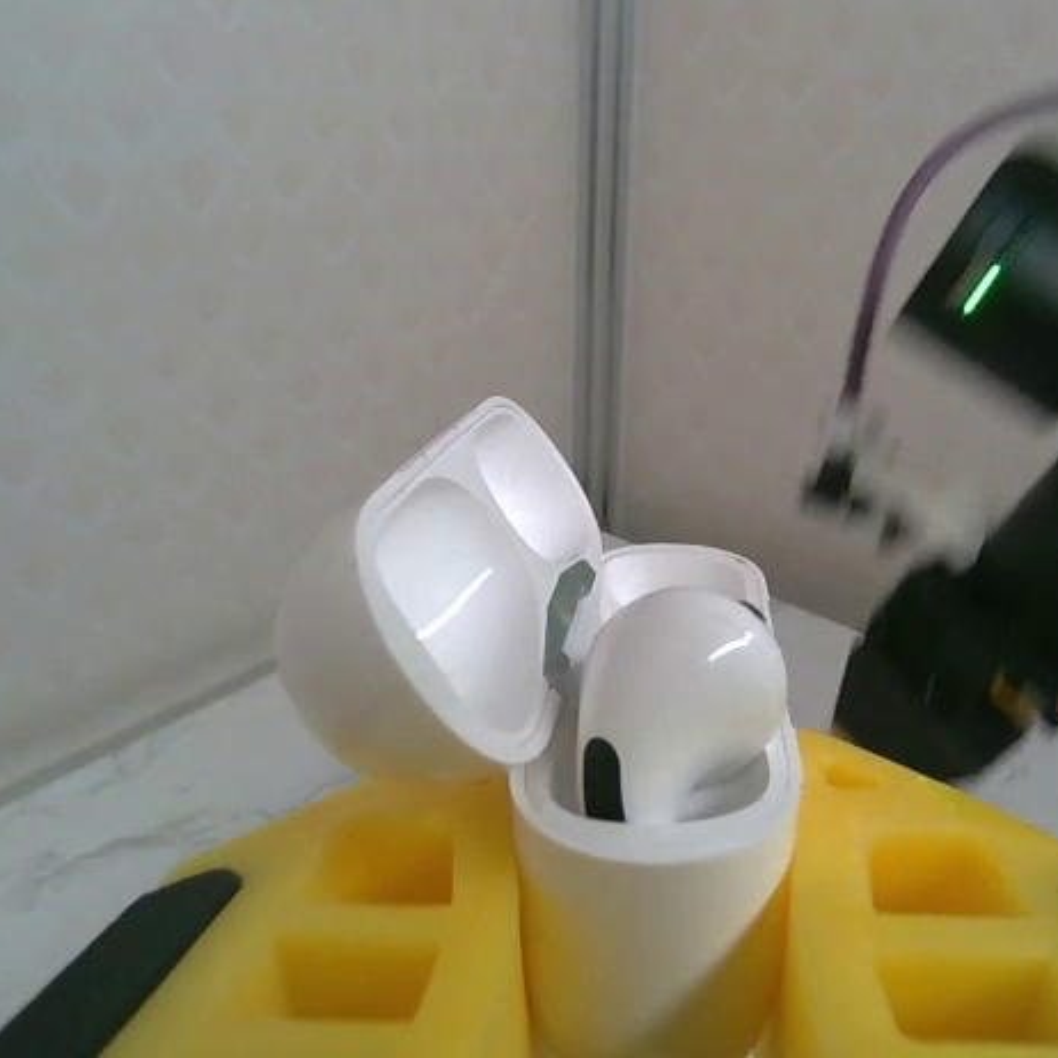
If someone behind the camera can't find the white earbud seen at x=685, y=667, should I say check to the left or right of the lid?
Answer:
Right
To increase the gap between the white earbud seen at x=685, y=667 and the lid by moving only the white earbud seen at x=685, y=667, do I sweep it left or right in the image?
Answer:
Right
